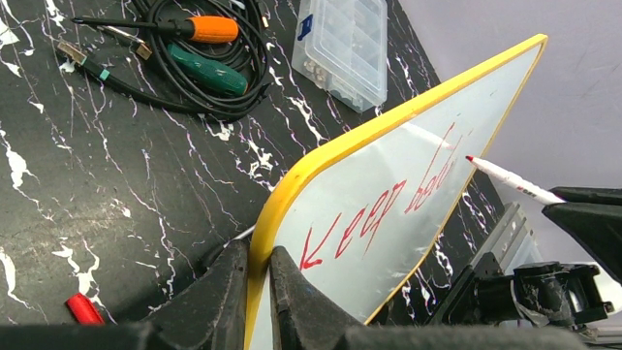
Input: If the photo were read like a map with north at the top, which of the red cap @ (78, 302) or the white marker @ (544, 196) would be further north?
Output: the white marker
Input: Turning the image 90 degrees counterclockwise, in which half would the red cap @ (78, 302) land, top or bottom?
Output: bottom
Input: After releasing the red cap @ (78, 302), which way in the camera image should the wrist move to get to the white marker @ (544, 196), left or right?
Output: right
